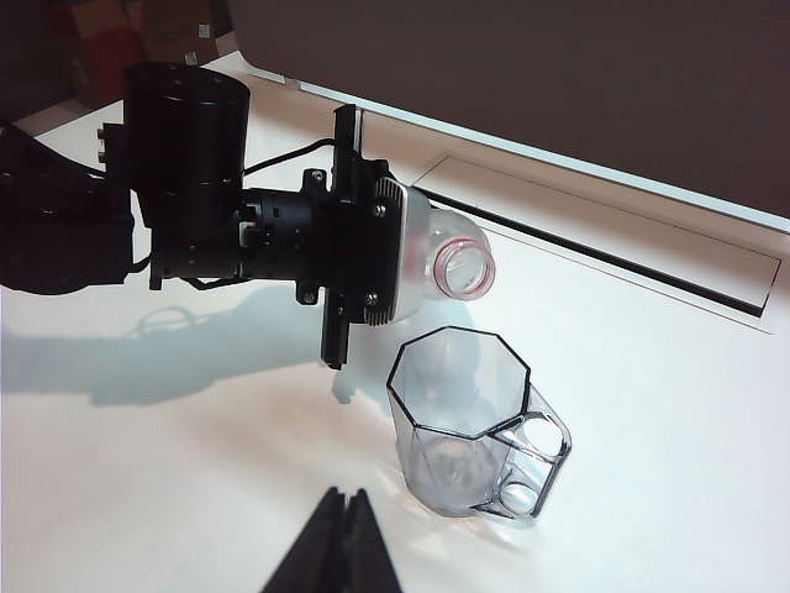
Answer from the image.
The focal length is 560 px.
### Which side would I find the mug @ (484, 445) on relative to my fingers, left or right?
right

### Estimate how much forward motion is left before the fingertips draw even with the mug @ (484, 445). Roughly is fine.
15 centimetres

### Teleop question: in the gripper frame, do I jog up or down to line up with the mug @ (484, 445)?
down

